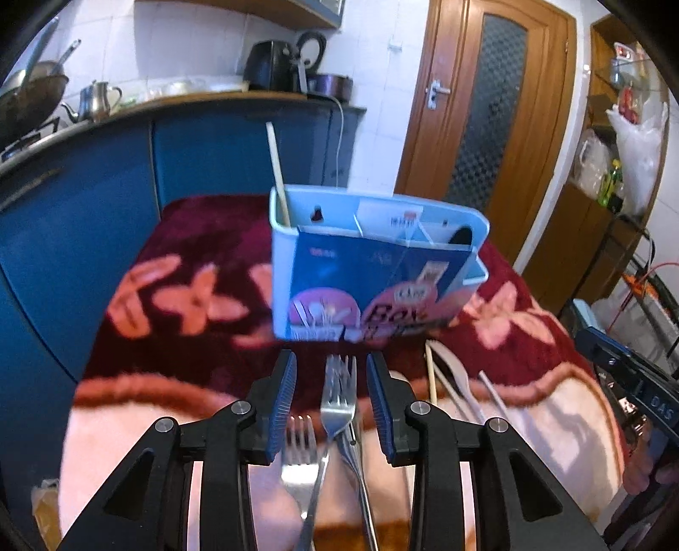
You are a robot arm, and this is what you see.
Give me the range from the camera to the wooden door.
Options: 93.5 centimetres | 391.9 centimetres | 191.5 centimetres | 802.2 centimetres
93.5 centimetres
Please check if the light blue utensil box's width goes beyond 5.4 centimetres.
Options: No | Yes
Yes
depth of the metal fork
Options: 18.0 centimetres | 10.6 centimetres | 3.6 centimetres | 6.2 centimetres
18.0 centimetres
